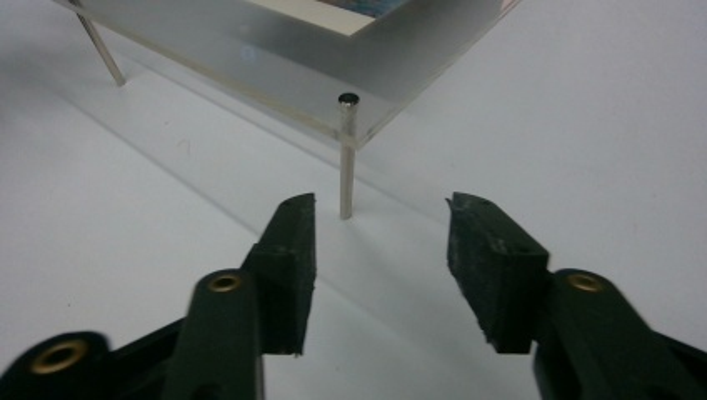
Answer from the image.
The camera sees the surface at (706, 227) at a depth of 16cm.
The depth of the surface at (32, 324) is 17cm.
In camera coordinates, the surface at (669, 229) has a depth of 16cm.
In camera coordinates, the surface at (544, 110) has a depth of 21cm.
